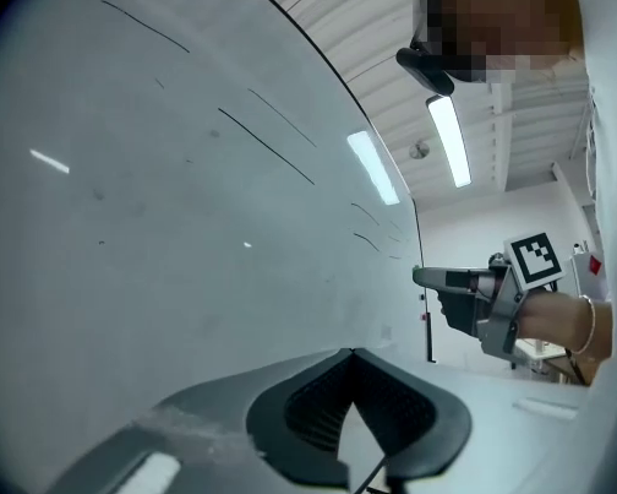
Measured from the camera, pixel [460, 275] is 19.3 centimetres away.
The camera sees pixel [500, 275] at a depth of 15.6 centimetres.
From where the picture was taken, pixel [503, 323] is about 13.8 centimetres away.
Relative to the camera, pixel [465, 273] sits at a depth of 18.9 centimetres.
Pixel [500, 275] and pixel [465, 273] are 4.6 centimetres apart.
